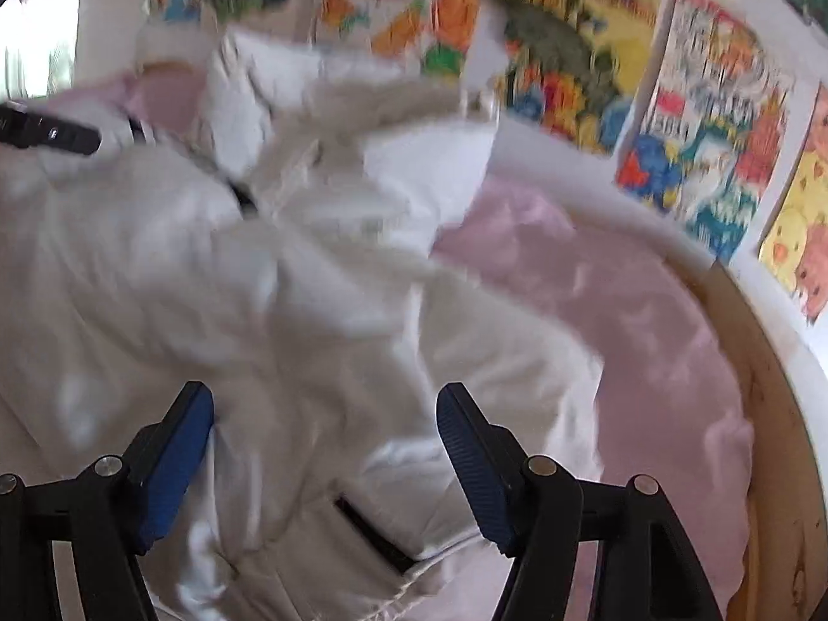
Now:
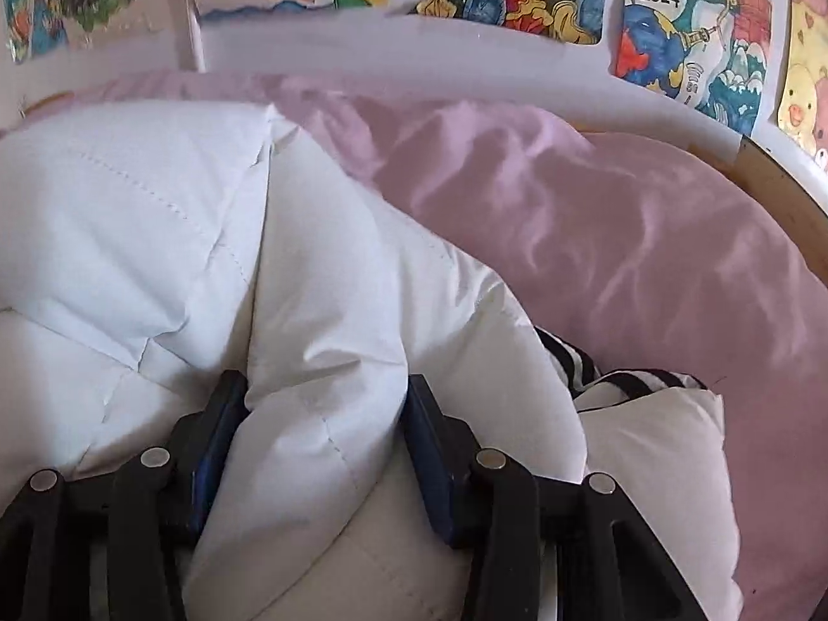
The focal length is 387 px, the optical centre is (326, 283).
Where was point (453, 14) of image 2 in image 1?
[503, 107]
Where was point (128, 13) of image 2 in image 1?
[259, 21]
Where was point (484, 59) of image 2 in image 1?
[516, 149]
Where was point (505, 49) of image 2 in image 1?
[534, 145]
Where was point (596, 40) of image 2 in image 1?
[608, 155]
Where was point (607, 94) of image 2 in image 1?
[607, 200]
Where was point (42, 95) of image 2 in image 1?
[163, 56]
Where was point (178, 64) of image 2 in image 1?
hidden
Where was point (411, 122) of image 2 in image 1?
hidden
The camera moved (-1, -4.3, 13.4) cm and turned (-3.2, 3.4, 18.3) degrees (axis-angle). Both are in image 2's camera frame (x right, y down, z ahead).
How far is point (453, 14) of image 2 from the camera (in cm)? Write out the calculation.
Match in image 1: (503, 107)
Lens distortion: too large to triangulate
Depth by eye ≈ 34.0 cm
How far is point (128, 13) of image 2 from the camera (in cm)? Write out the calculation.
Match in image 1: (259, 21)
Lens distortion: too large to triangulate
Depth by eye ≈ 42.6 cm
